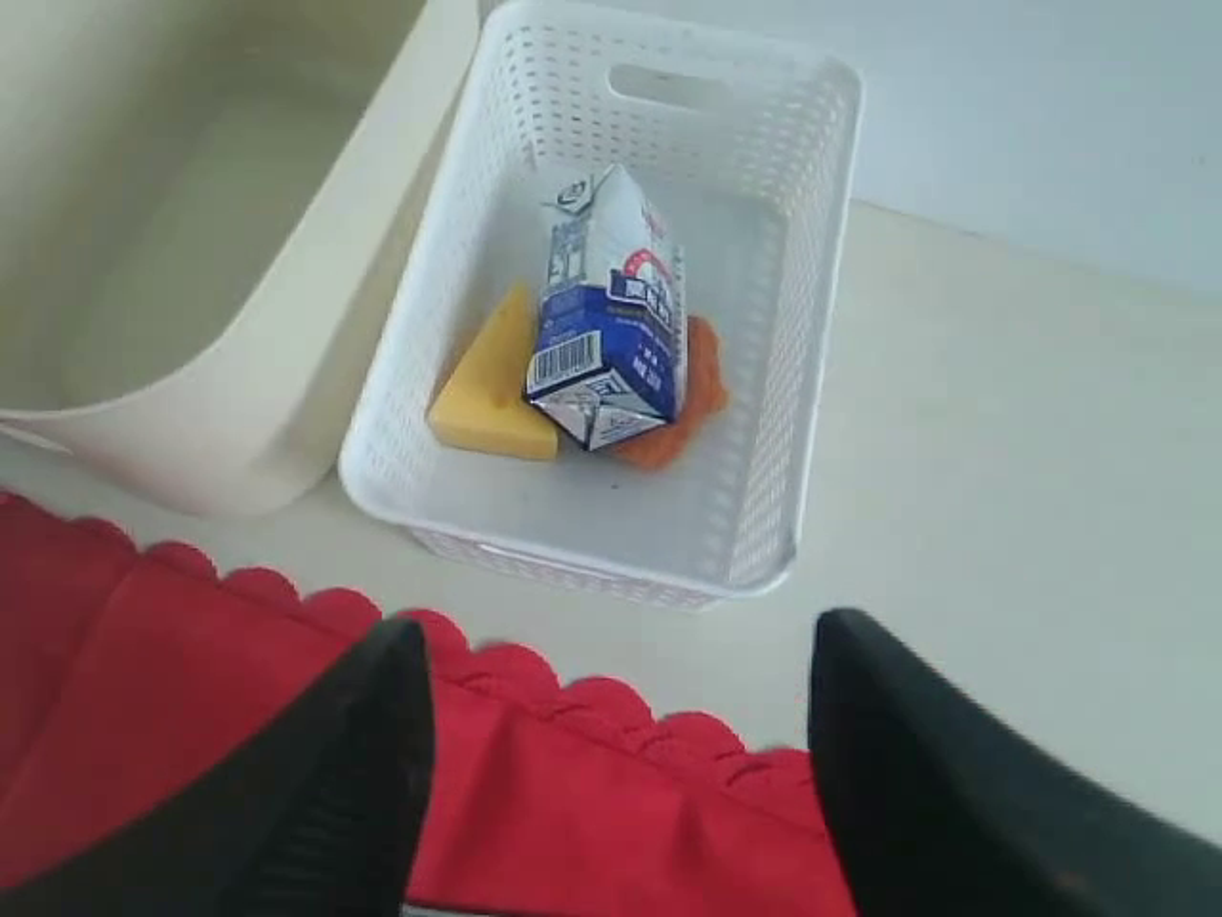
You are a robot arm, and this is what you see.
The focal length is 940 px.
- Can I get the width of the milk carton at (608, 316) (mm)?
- 61 millimeters
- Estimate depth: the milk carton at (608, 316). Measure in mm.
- 343 millimeters
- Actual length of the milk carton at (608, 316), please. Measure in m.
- 0.113 meters
